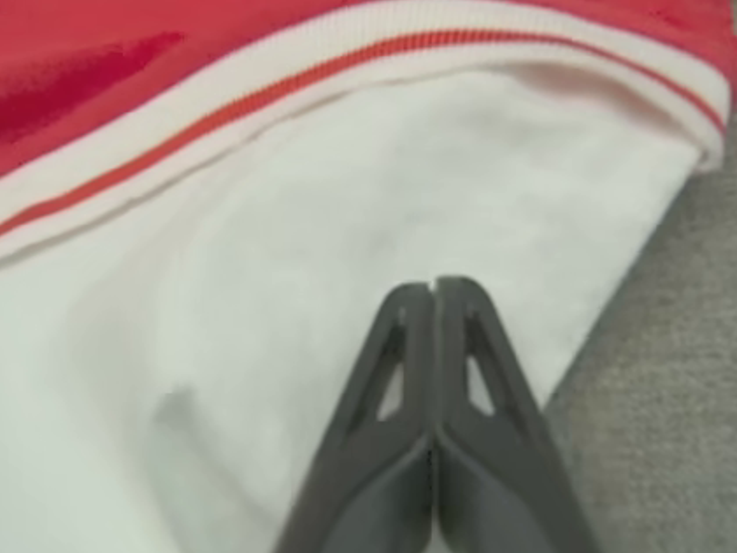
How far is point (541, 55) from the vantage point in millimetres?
117

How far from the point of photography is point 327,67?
0.130 metres

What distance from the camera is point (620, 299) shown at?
11.6 centimetres

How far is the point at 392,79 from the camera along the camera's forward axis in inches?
4.86

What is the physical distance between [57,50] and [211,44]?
0.112ft

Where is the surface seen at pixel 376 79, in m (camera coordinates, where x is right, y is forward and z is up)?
(0.001, 0.125, 0.029)

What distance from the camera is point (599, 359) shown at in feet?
0.370

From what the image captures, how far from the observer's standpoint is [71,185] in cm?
14.9

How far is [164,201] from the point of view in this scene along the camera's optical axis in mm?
140

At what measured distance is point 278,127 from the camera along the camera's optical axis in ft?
0.426

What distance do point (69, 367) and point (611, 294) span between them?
0.078m

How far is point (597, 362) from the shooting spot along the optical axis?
0.113 metres

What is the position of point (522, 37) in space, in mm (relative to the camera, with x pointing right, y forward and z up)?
(22, 119, 33)

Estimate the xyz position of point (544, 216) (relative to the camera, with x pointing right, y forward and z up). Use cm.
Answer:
(2.3, 11.3, 0.8)

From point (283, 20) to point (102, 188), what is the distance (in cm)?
4.1
